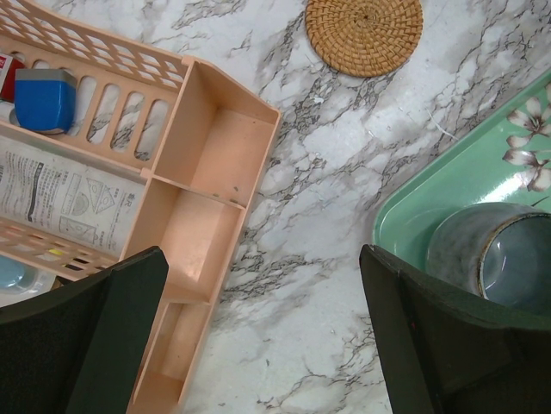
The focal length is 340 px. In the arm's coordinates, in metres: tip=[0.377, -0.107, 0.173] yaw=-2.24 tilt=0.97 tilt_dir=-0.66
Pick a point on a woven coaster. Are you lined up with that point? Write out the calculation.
Woven coaster: pixel (364, 38)
Where the gripper would land if lowered straight down: (273, 248)
Offset right in the image ≈ 0.086 m
Offset up in the image ≈ 0.190 m
Image right, in the arm's axes = (cos(yaw), sin(yaw)) = (cos(-2.24), sin(-2.24)) = (-0.620, -0.784)
Image up, in the arm's axes = (-sin(yaw), cos(yaw)) = (0.784, -0.620)
Move = offset right × image right + offset up × image up = 0.086 × (-0.620, -0.784) + 0.190 × (0.784, -0.620) = (0.096, -0.185) m
New position = tip + move = (0.377, -0.107) + (0.096, -0.185) = (0.473, -0.292) m
Distance to move = √(0.096² + (-0.185)²) = 0.208 m
Lined up (within 0.02 m)? 0.208 ≥ 0.02, so no
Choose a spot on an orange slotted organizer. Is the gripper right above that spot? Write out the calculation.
Orange slotted organizer: pixel (200, 170)
Where the gripper would land if lowered straight down: (273, 248)
Offset right in the image ≈ -0.066 m
Offset up in the image ≈ 0.070 m
Image right, in the arm's axes = (cos(yaw), sin(yaw)) = (cos(-2.24), sin(-2.24)) = (-0.620, -0.784)
Image up, in the arm's axes = (-sin(yaw), cos(yaw)) = (0.784, -0.620)
Move = offset right × image right + offset up × image up = -0.066 × (-0.620, -0.784) + 0.070 × (0.784, -0.620) = (0.096, 0.008) m
New position = tip + move = (0.377, -0.107) + (0.096, 0.008) = (0.473, -0.099) m
Distance to move = √(0.096² + 0.008²) = 0.096 m
Lined up (within 0.02 m)? 0.096 ≥ 0.02, so no
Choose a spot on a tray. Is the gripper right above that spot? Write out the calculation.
Tray: pixel (488, 167)
Where the gripper would land if lowered straight down: (273, 248)
Offset right in the image ≈ 0.195 m
Offset up in the image ≈ 0.070 m
Image right, in the arm's axes = (cos(yaw), sin(yaw)) = (cos(-2.24), sin(-2.24)) = (-0.620, -0.784)
Image up, in the arm's axes = (-sin(yaw), cos(yaw)) = (0.784, -0.620)
Move = offset right × image right + offset up × image up = 0.195 × (-0.620, -0.784) + 0.070 × (0.784, -0.620) = (-0.066, -0.196) m
New position = tip + move = (0.377, -0.107) + (-0.066, -0.196) = (0.311, -0.303) m
Distance to move = √((-0.066)² + (-0.196)²) = 0.207 m
Lined up (within 0.02 m)? 0.207 ≥ 0.02, so no
